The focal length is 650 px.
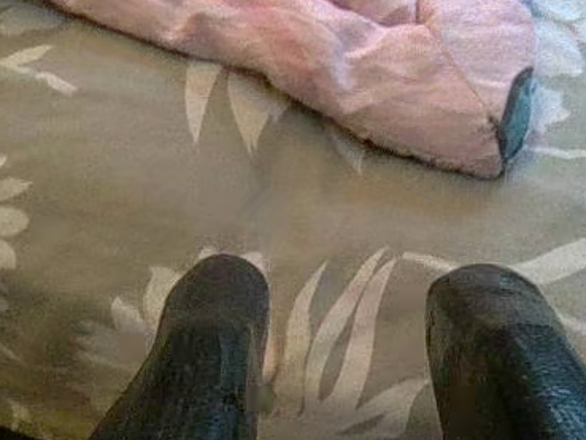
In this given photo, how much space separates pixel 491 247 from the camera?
23.0 centimetres

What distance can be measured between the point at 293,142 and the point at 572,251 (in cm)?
11.0

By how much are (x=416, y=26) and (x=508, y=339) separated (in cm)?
18.9

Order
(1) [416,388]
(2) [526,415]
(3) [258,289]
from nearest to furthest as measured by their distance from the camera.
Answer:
(2) [526,415] < (3) [258,289] < (1) [416,388]

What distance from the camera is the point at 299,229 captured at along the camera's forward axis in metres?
0.23

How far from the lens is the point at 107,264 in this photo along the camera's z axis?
0.24 metres

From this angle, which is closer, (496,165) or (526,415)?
(526,415)

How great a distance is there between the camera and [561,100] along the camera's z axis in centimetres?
26.5

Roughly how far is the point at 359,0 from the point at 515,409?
211 mm

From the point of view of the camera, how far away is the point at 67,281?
0.24 meters

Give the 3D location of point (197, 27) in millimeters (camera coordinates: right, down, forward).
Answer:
(-36, -73, 247)

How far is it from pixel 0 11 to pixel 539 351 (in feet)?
0.85

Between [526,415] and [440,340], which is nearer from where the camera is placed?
[526,415]

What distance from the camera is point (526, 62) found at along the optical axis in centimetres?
23.6

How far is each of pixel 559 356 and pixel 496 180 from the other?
0.585 feet

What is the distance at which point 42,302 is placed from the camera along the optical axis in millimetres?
245

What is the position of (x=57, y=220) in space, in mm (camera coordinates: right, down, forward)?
(-87, 0, 239)

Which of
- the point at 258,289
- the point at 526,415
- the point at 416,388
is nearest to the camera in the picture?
the point at 526,415

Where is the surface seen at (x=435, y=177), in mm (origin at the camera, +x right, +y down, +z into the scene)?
(53, -16, 238)

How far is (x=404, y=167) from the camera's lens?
0.24 metres

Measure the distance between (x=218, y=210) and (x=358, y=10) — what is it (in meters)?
0.09

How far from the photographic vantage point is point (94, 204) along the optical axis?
0.783ft

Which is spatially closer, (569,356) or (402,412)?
(569,356)
